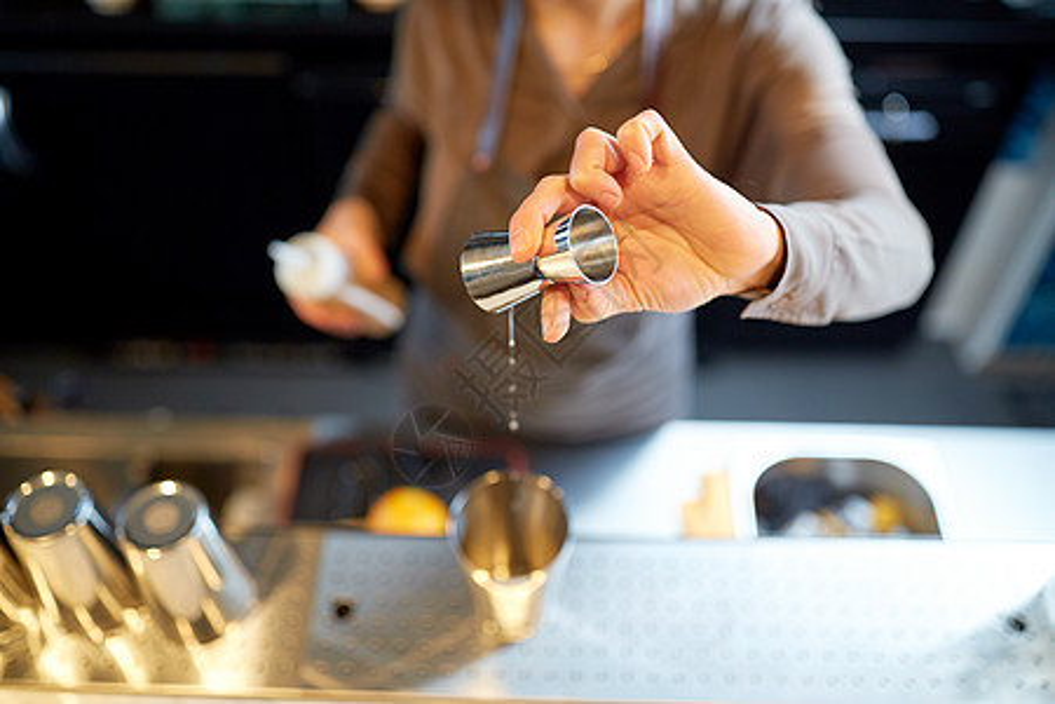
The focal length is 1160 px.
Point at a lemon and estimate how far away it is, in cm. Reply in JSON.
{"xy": [406, 512], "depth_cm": 109.2}
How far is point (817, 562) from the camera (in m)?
0.836
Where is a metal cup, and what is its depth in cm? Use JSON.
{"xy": [509, 547], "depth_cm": 84.3}
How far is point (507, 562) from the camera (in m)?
0.843
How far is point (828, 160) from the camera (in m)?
0.723
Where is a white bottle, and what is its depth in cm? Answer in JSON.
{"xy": [327, 278], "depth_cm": 97.9}
